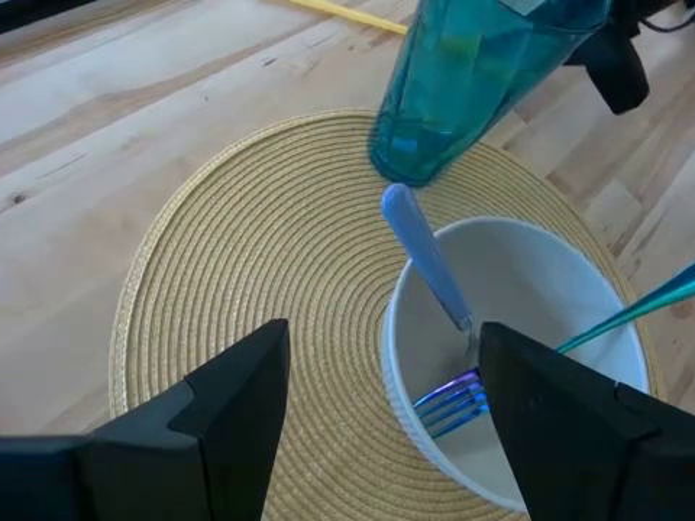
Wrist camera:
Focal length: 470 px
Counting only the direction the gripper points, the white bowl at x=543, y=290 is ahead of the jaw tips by 0.202 m.
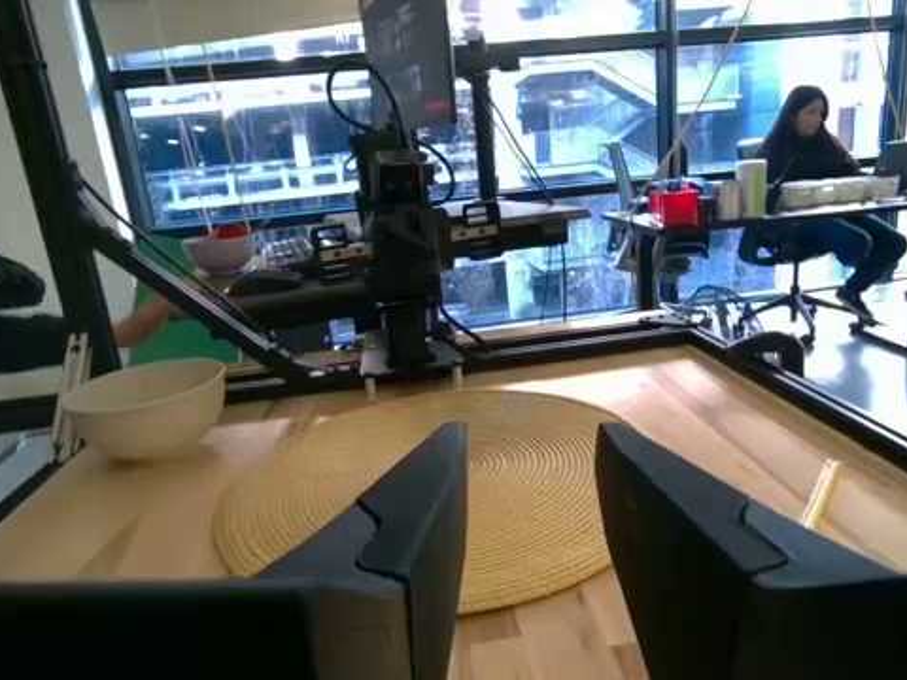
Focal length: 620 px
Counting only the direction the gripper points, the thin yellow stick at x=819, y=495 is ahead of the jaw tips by 0.265 m.
